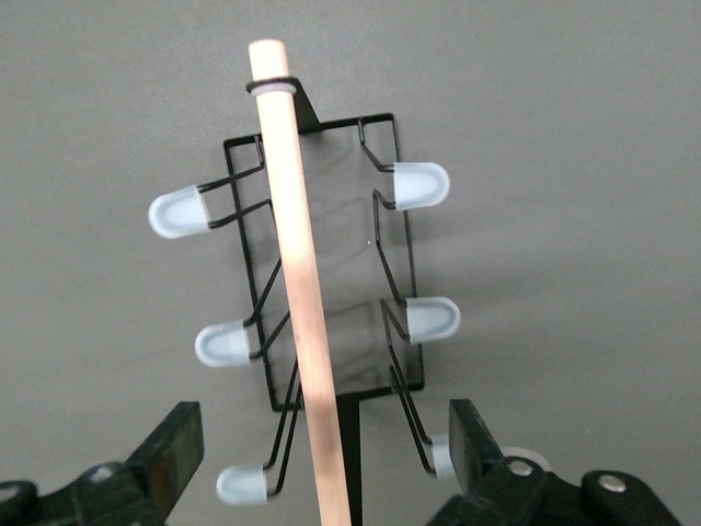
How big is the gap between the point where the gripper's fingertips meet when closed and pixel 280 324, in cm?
18.7

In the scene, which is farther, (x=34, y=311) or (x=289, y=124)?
(x=34, y=311)

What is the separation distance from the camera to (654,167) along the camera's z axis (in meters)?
0.334

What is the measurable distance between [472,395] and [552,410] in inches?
2.90

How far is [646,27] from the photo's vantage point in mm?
315

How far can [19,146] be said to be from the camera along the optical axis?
12.51 inches

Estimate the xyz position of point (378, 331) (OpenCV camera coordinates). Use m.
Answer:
(0.020, 0.053, 0.353)

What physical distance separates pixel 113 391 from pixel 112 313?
68 millimetres

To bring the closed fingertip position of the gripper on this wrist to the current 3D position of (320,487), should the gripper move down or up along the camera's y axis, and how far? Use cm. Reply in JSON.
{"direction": "down", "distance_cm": 3.2}

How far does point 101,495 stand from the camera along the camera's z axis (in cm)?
9.7

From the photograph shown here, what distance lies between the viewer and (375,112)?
321 millimetres

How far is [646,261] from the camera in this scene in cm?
34.8

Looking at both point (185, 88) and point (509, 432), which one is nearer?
point (185, 88)

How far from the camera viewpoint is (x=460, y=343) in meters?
0.357

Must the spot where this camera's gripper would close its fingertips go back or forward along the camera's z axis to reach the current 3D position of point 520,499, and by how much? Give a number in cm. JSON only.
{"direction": "back", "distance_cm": 7.0}

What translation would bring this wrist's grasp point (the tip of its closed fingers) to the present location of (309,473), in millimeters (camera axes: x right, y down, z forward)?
(-29, 120, 210)

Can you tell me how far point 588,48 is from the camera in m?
0.316

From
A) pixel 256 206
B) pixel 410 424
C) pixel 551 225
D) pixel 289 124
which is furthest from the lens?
pixel 410 424

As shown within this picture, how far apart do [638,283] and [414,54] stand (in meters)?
0.260

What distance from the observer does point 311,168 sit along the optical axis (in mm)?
328

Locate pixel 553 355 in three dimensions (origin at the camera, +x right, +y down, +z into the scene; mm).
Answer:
(171, 75, 361)

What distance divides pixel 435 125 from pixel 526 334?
0.617 feet

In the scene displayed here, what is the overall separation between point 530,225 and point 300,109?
0.201 metres

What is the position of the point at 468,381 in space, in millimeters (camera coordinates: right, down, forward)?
(98, 98, 364)

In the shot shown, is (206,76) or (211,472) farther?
(211,472)

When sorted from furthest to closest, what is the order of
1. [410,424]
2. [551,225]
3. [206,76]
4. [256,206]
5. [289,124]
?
[410,424] > [551,225] > [206,76] > [256,206] > [289,124]

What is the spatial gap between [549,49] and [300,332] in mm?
293
